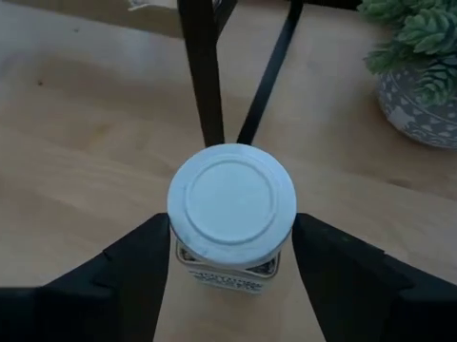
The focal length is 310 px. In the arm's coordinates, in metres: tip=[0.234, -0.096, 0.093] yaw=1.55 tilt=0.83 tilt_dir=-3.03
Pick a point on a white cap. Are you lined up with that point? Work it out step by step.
White cap: at (232, 204)
Spot straight below the gripper: (231, 224)
Error right in the picture ≈ 0.001 m
Error up in the picture ≈ 0.004 m
Picture right, in the arm's axes = (cos(yaw), sin(yaw)) = (cos(1.55), sin(1.55)) = (0.021, 1.000)
Picture up, in the arm's axes = (-sin(yaw), cos(yaw)) = (-1.000, 0.021)
Move = error right × picture right + error up × picture up = 0.001 × (0.021, 1.000) + 0.004 × (-1.000, 0.021) = (-0.004, 0.001) m
Target = tip + move = (0.234, -0.096) + (-0.004, 0.001) = (0.230, -0.095) m
Distance to move = √((-0.004)² + 0.001²) = 0.004 m
Lined up (within 0.02 m)? 0.004 < 0.02, so yes
